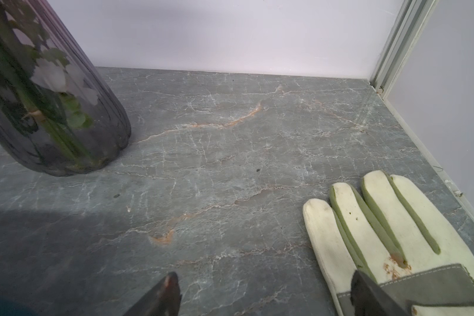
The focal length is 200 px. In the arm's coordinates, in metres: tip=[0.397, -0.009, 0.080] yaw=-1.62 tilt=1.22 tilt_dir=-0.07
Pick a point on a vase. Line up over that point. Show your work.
Vase: at (53, 112)
Spot straight below the gripper: (261, 315)
Error right in the picture: about -0.181 m
Error up in the picture: about 0.119 m
Picture right, in the arm's axes = (cos(yaw), sin(yaw)) = (cos(-1.62), sin(-1.62)) = (-0.049, -0.999)
Picture up, in the arm's axes = (-sin(yaw), cos(yaw)) = (0.999, -0.049)
Move = error right * picture right + error up * picture up = -0.181 * (-0.049, -0.999) + 0.119 * (0.999, -0.049) = (0.128, 0.175) m
Target = tip + move = (0.397, -0.009) + (0.128, 0.175) = (0.525, 0.166) m
Distance to move = sqrt(0.128^2 + 0.175^2) = 0.217 m
Lined up before moving (within 0.02 m)? 0.217 >= 0.02, so no
